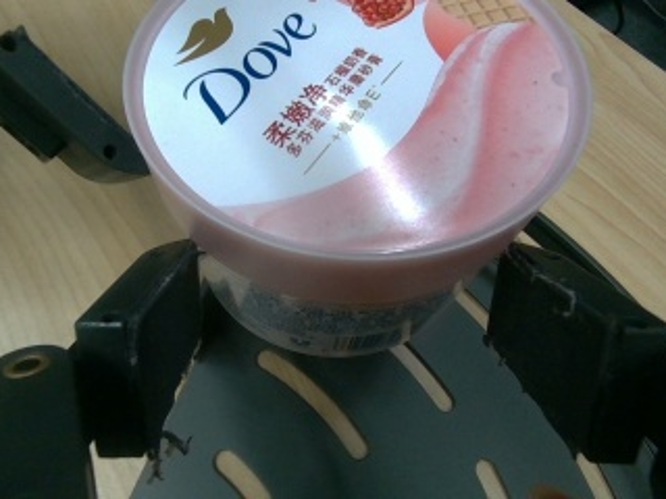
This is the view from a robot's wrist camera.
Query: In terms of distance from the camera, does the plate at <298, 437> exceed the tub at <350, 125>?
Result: yes
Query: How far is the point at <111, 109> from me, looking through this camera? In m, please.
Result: roughly 0.239 m
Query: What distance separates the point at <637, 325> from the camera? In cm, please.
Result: roughly 6.7 cm
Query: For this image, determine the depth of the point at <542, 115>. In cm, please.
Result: roughly 8.0 cm
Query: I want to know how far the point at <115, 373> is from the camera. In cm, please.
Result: roughly 6.2 cm
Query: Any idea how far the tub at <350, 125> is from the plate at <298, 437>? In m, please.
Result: roughly 0.135 m
